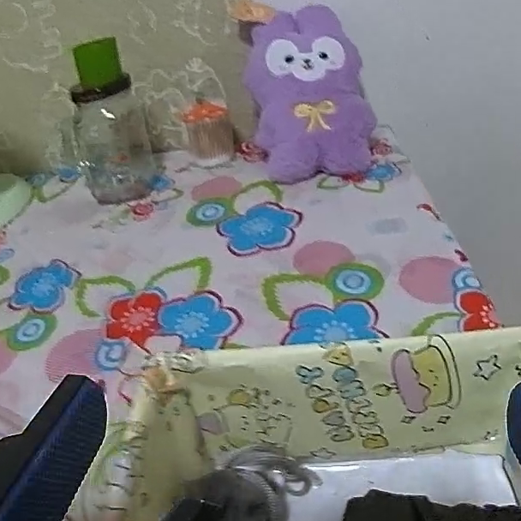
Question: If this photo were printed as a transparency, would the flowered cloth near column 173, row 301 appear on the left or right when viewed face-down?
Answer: Right

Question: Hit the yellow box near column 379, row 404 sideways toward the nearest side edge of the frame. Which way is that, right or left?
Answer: Right

